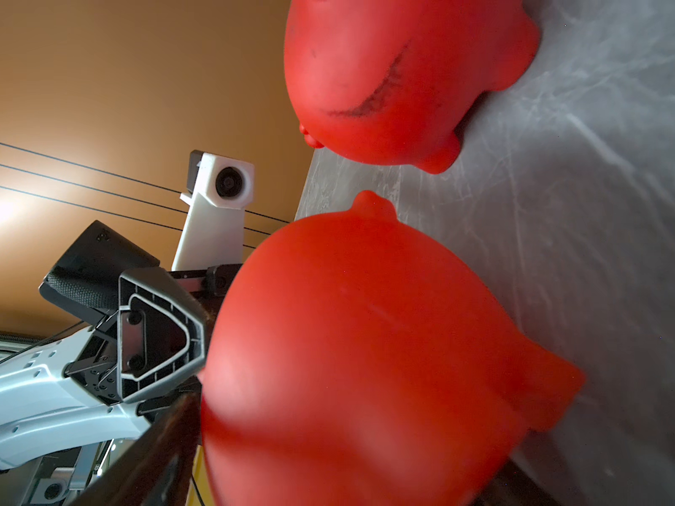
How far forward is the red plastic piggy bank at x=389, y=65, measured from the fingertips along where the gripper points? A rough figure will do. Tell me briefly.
Approx. 0.07 m.

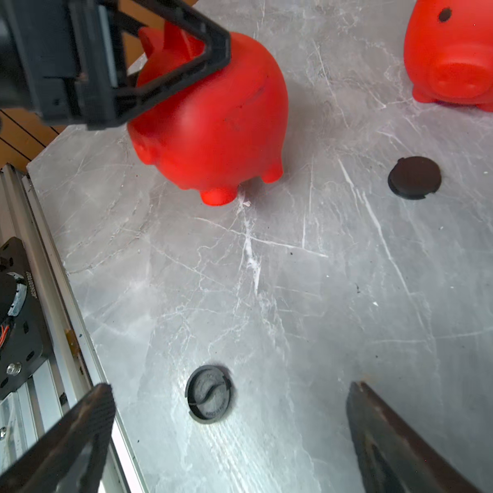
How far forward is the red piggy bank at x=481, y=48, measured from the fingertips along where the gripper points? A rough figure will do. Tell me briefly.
Approx. 0.14 m.

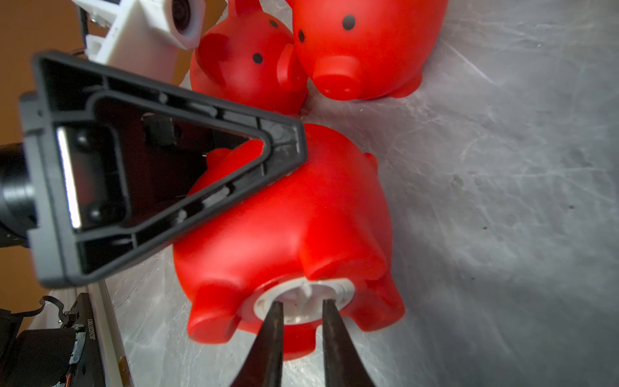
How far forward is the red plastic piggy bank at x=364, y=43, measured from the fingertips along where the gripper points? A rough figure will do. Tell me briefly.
Approx. 0.09 m.

